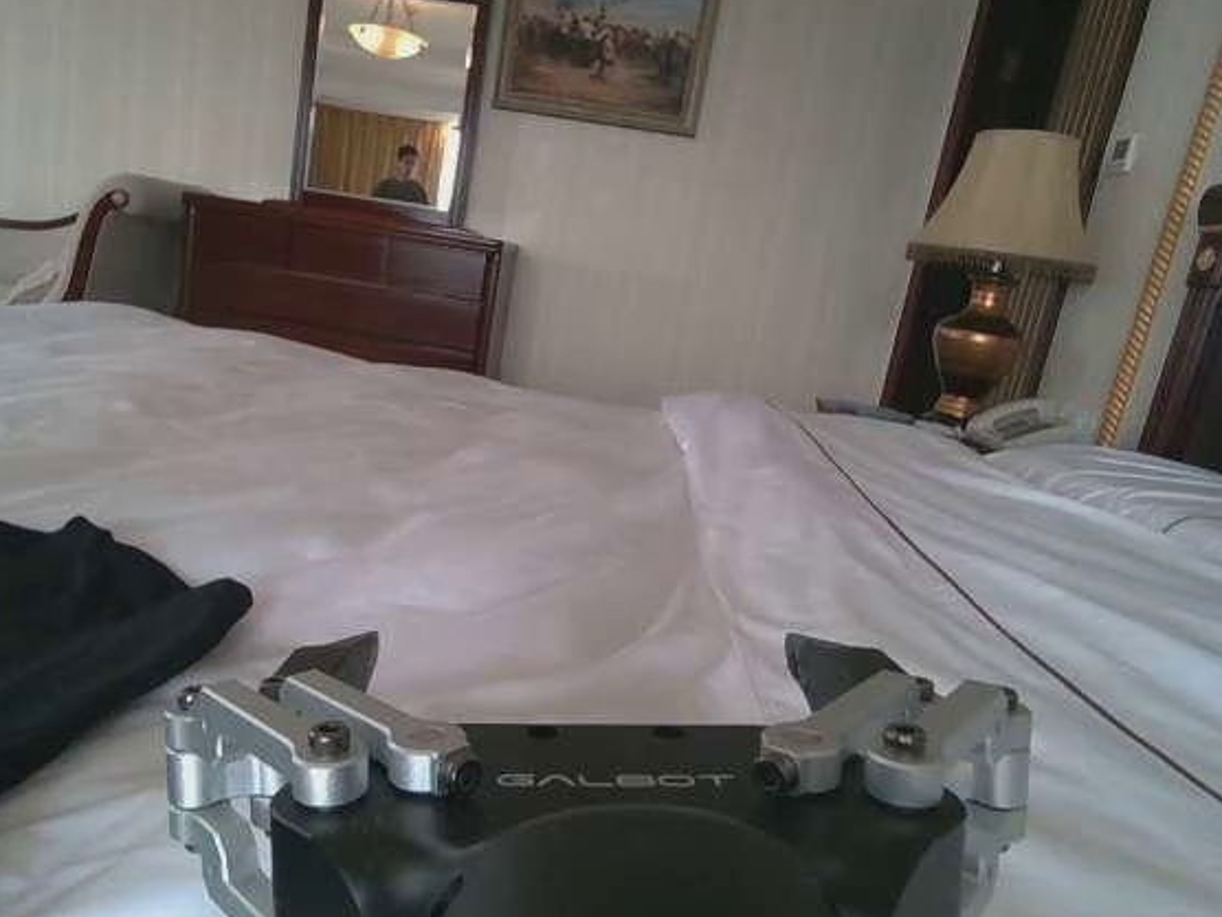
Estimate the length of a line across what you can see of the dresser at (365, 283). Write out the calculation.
Real size ≈ 117.0 cm
Opposite edges: (186, 260), (504, 301)
Size in the image = sqrt((504 - 186)^2 + (301 - 260)^2) = 321 px
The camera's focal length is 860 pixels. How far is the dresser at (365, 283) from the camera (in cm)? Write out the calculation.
Depth = focal length * real size / size in the image = 860 * 117.0 / 321 = 313.5 cm
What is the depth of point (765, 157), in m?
3.349
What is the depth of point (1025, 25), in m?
3.033
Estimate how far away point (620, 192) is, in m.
3.417
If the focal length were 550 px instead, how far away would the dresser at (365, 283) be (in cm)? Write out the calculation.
Depth = focal length * real size / size in the image = 550 * 117.0 / 321 = 200.5 cm
